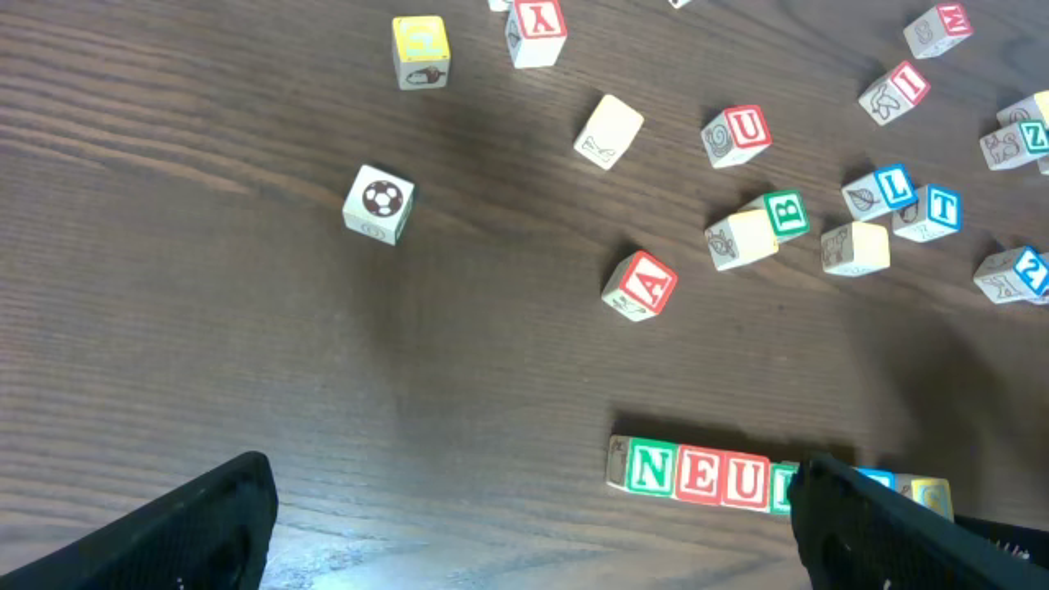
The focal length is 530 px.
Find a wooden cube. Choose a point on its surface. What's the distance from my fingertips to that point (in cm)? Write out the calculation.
Where the fingertips would meet: pixel (522, 484), depth ~ 9.5 cm
Wooden cube: pixel (420, 38), depth ~ 31.5 cm
Ahead = object depth - fingertip depth = 31.5 - 9.5 = 22.0 cm
Right of the fingertips ~ -6.3 cm
Down from the fingertips ~ -18.7 cm
Total distance = sqrt(ahead**2 + right**2 + down**2) = sqrt(22.0**2 + (-6.3)**2 + (-18.7)**2) = 29.6 cm
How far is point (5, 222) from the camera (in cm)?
27.3
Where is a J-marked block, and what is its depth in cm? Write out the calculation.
Position in the image: (602, 141)
Edge pixels: (591, 159), (626, 106)
Apparent size = sqrt((626 - 591)**2 + (159 - 106)**2) = 64 px
Physical size ~ 4.0 cm
Distance = focal length * physical size / apparent size = 530 * 4.0 / 64 = 33.1 cm
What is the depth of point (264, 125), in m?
0.314
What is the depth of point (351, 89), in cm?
33.2
